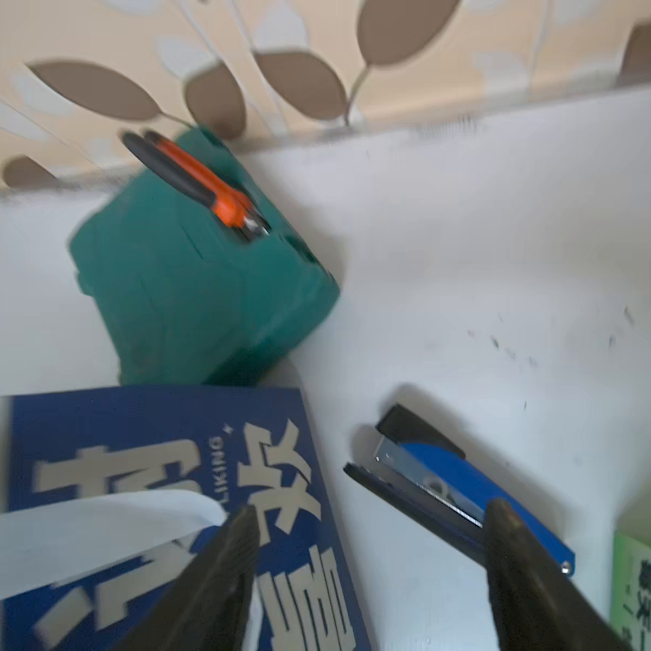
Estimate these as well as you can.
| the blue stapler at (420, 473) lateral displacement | right by 4.0cm |
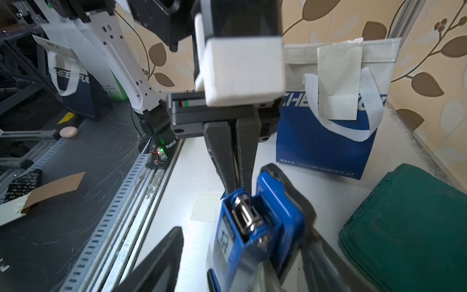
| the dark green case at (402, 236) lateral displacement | right by 27.5cm |
